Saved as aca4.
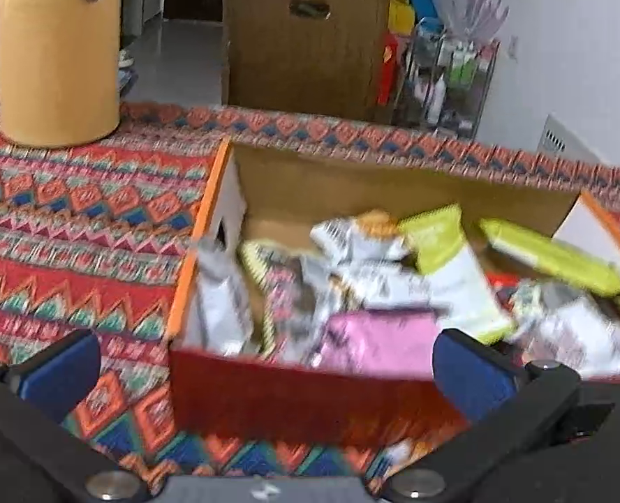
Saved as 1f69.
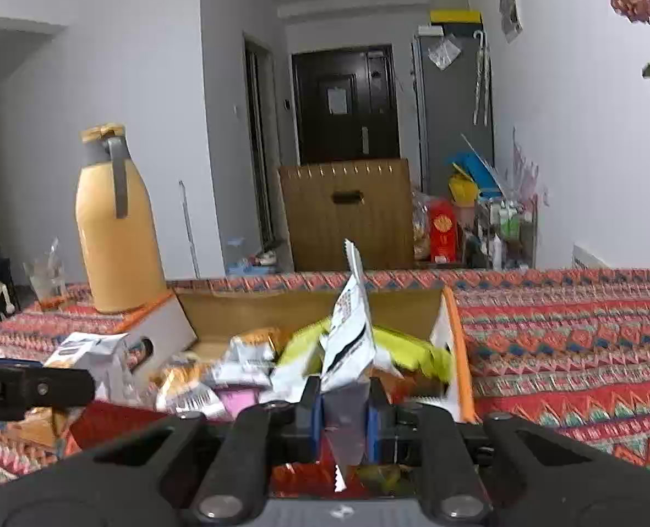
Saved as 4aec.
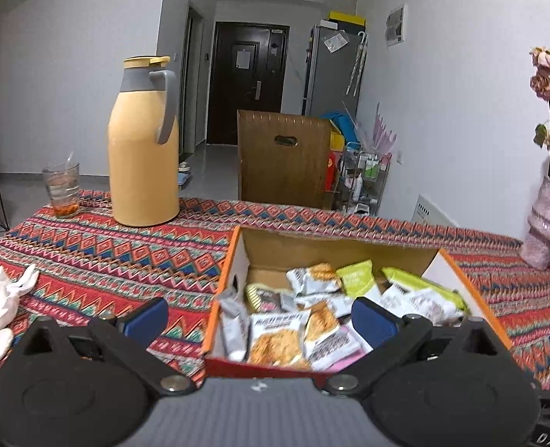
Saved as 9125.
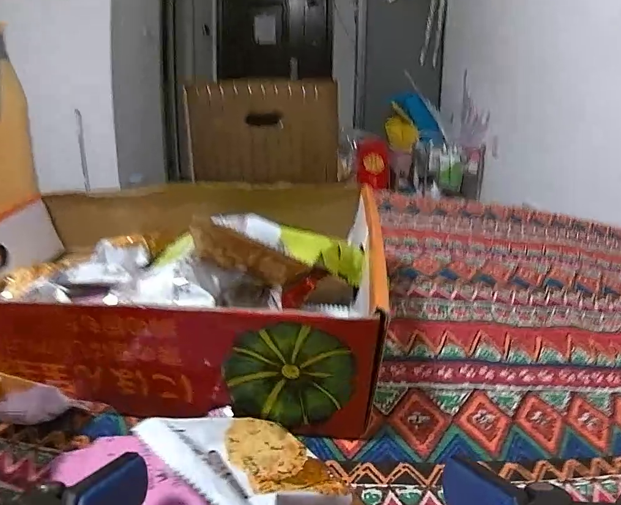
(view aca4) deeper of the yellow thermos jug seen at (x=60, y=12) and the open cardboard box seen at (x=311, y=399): yellow thermos jug
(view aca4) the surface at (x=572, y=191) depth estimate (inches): 17.2
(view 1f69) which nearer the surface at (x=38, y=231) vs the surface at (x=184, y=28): surface at (x=184, y=28)
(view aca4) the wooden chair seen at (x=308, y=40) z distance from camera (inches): 42.9
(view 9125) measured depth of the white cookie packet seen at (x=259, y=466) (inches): 6.1
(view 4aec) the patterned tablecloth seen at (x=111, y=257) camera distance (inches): 15.8
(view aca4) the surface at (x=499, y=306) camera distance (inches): 14.4
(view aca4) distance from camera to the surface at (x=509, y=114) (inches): 72.1
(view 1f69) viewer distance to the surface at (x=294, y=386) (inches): 13.0
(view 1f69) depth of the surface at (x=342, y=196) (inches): 48.4
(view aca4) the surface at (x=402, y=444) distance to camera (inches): 10.5
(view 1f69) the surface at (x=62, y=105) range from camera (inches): 110.4
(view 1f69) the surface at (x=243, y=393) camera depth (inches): 13.5
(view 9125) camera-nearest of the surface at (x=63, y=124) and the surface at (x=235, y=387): surface at (x=235, y=387)
